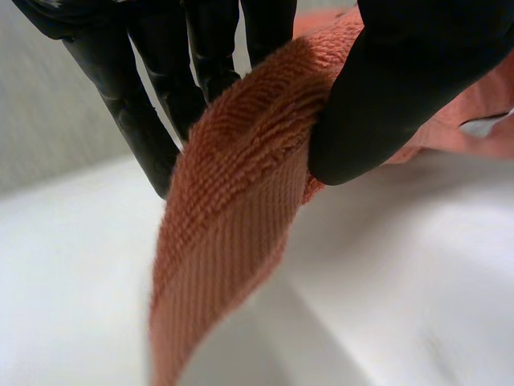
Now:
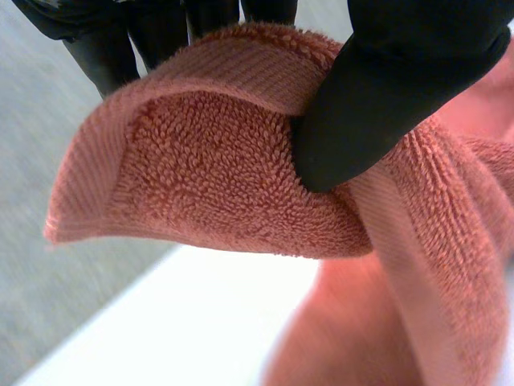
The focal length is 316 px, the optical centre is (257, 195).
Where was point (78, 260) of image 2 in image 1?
[35, 132]
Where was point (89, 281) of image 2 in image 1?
[40, 154]
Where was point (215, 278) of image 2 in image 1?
[135, 191]
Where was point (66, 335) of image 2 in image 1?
[6, 193]
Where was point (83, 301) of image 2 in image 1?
[30, 170]
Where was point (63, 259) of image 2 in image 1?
[21, 126]
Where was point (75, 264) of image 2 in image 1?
[32, 134]
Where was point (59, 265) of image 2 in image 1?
[15, 130]
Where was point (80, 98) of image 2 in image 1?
out of view
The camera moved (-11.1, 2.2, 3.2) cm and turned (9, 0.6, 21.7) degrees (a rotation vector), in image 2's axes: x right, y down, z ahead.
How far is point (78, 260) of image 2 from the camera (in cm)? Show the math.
Match in image 1: (35, 132)
Lens distortion: small
With the camera's turn undone = (35, 132) rotated by (-9, -0.6, -21.7) degrees = (31, 268)
Shift in x = 31 − 78 = -47 px
Pixels from centre = 31 − 257 = -226 px
Depth = (focal length × move right − pixels from centre × move ahead) / shift = (316 × (-11.1) − (-226) × 3.2) / (-47) = (-3507.6 − (-723.2)) / (-47) = -2784.4 / (-47) = 59.2 cm
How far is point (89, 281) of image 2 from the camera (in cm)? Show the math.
Match in image 1: (40, 154)
Lens distortion: small
With the camera's turn undone = (40, 154) rotated by (-9, -0.6, -21.7) degrees = (42, 288)
Shift in x = 42 − 89 = -47 px
Pixels from centre = 42 − 257 = -215 px
Depth = (focal length × move right − pixels from centre × move ahead) / shift = (316 × (-11.1) − (-215) × 3.2) / (-47) = (-3507.6 − (-688)) / (-47) = -2819.6 / (-47) = 60.0 cm
